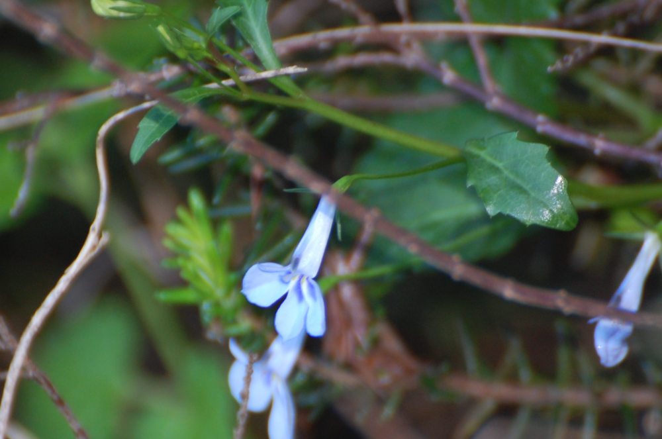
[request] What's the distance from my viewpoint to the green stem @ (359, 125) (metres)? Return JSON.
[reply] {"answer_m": 0.089}
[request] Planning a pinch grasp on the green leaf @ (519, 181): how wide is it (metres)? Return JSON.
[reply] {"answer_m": 0.008}
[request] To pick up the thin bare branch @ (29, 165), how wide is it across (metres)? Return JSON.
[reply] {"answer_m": 0.001}
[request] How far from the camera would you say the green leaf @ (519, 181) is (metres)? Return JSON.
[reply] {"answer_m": 0.087}
